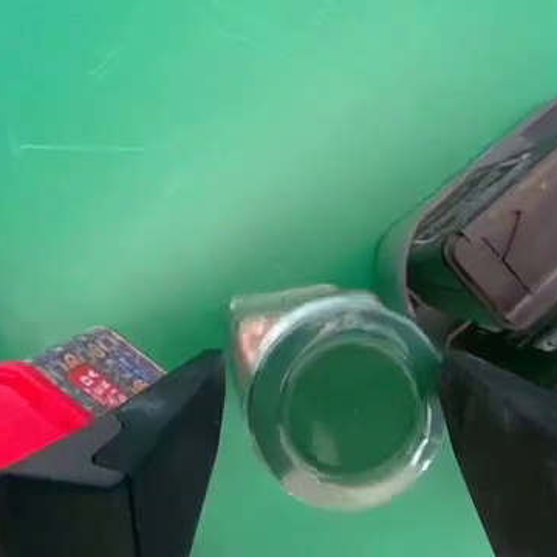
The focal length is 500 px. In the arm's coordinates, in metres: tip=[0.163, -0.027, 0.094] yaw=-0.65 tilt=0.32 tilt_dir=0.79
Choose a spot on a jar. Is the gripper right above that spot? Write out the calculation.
Jar: at (344, 406)
Going straight down, the gripper lands at: (318, 370)
Error right in the image ≈ 0.004 m
Error up in the image ≈ -0.006 m
Image right, in the arm's axes = (cos(yaw), sin(yaw)) = (cos(-0.65), sin(-0.65)) = (0.796, -0.605)
Image up, in the arm's axes = (-sin(yaw), cos(yaw)) = (0.605, 0.796)
Move = error right · image right + error up · image up = 0.004 · (0.796, -0.605) + (-0.006) · (0.605, 0.796) = (0.000, -0.007) m
Target = tip + move = (0.163, -0.027) + (0.000, -0.007) = (0.163, -0.034) m
Length of the move = √(0.000² + (-0.007)²) = 0.007 m
Lined up (within 0.02 m)? 0.007 < 0.02, so yes
